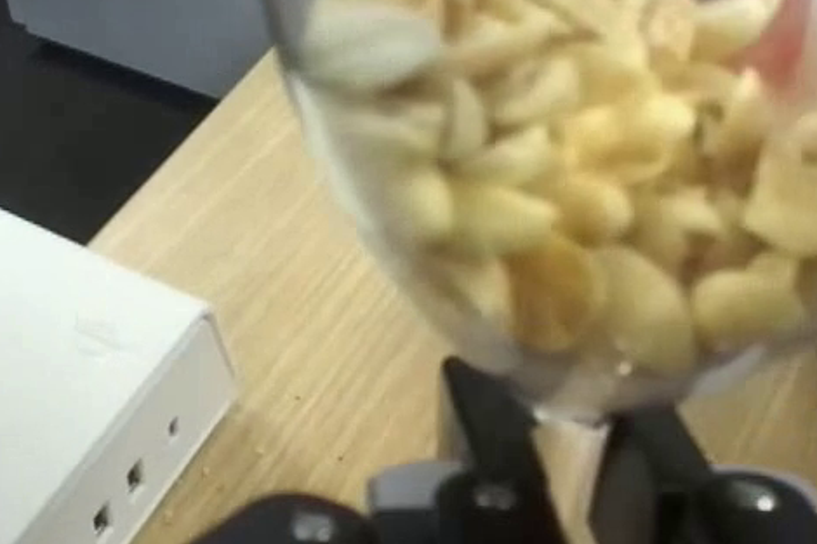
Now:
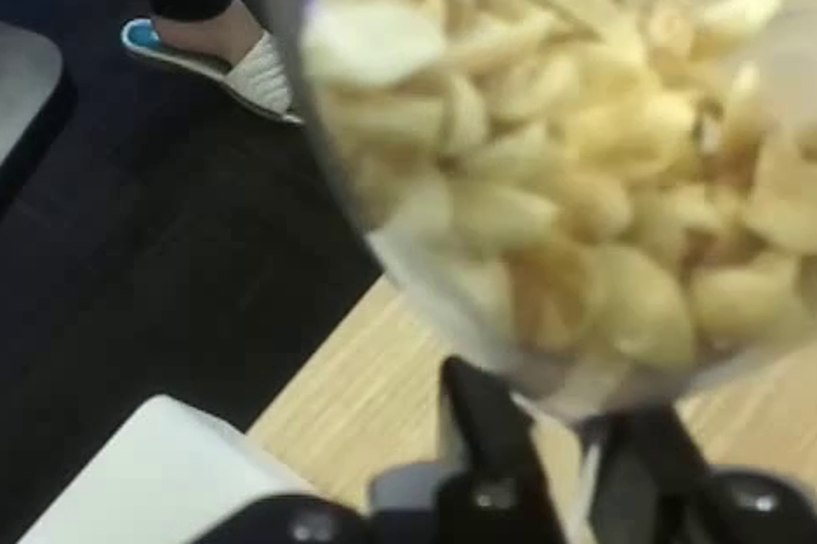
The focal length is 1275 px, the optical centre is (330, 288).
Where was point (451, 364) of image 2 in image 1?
on the gripper
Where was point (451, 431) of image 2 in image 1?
on the gripper
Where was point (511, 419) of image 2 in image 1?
on the gripper
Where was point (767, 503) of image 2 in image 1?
on the gripper
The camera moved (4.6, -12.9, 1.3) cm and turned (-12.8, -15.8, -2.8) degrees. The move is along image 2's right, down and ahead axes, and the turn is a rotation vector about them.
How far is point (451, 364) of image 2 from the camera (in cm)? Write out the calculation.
Match in image 1: it moves with the camera, so can't triangulate
Depth ~ 16.8 cm
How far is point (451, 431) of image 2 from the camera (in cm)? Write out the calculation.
Match in image 1: it moves with the camera, so can't triangulate
Depth ~ 15.8 cm
